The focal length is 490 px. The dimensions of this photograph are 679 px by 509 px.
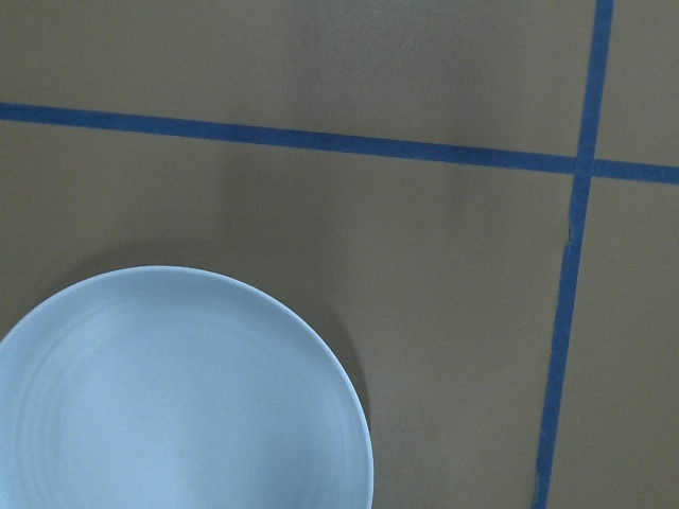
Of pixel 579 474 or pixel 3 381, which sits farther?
pixel 579 474

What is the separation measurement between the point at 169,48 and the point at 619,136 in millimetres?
263

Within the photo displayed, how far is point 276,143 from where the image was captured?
283mm

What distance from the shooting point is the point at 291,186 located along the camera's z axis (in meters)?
0.284

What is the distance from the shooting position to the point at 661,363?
28.9cm

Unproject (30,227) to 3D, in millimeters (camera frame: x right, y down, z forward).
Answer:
(-182, -15, 287)

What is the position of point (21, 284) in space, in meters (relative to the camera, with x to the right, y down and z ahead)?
(-0.189, 0.019, 0.290)

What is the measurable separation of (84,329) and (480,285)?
9.01 inches

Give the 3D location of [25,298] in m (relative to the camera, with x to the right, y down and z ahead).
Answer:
(-0.187, 0.027, 0.290)

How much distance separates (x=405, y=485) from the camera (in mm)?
294

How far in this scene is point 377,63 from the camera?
0.280m

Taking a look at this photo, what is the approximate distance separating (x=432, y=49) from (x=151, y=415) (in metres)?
0.268

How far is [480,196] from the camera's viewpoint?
284mm

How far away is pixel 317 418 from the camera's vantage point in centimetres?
28.2

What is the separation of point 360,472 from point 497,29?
0.261 meters

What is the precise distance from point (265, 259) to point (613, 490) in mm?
250

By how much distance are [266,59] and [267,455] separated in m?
0.230

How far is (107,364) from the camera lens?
28.6 cm

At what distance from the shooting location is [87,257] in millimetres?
288
